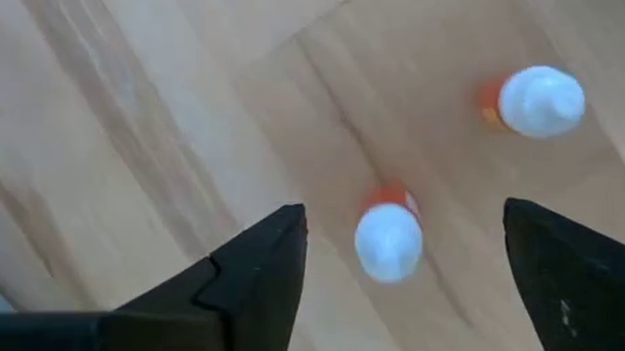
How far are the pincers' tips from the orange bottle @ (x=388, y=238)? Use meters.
0.008 meters
